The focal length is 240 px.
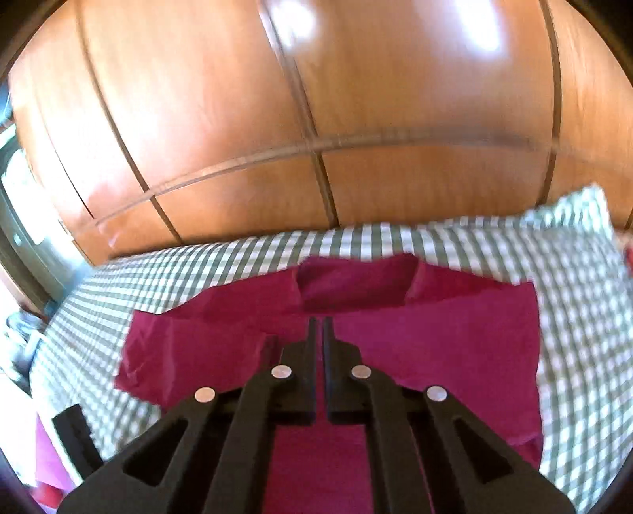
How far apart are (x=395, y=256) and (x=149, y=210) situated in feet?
1.84

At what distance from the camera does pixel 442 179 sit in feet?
1.05

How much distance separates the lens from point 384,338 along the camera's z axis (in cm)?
20.5

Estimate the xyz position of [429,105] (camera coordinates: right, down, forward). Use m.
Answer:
(0.151, -0.211, 0.248)

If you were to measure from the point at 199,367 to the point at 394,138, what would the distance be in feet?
1.22

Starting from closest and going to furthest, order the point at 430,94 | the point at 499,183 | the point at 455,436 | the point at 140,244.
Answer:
the point at 455,436 < the point at 430,94 < the point at 499,183 < the point at 140,244

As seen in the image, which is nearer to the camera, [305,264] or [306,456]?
[306,456]

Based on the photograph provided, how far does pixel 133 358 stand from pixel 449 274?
421 millimetres

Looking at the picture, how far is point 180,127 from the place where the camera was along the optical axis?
334 millimetres

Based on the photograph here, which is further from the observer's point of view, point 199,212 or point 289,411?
point 199,212

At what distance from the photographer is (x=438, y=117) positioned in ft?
0.84

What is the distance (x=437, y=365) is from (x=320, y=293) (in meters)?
0.14

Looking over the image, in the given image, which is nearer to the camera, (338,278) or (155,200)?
(338,278)

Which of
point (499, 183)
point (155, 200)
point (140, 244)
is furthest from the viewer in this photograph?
point (140, 244)

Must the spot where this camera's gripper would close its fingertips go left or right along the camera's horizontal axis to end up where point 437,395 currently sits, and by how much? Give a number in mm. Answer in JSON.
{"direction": "right", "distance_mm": 35}

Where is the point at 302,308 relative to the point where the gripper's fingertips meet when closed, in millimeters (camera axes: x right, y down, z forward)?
(-14, 10, 127)

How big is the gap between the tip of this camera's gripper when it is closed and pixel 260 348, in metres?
0.11

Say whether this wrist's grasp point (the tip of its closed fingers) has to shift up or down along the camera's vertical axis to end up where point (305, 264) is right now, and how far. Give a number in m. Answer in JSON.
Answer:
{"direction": "up", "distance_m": 0.037}

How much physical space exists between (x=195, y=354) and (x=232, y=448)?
21.9cm

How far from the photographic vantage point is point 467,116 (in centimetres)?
24.1

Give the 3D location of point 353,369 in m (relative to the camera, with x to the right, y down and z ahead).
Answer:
(0.012, 0.034, 0.074)

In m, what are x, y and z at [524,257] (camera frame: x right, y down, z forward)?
(0.292, -0.010, 0.251)

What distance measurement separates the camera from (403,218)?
1.266ft

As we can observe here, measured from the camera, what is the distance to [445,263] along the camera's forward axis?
0.925ft

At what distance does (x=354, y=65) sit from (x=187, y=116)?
0.28m

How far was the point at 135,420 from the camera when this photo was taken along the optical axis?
0.710ft

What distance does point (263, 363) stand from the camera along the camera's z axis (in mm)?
210
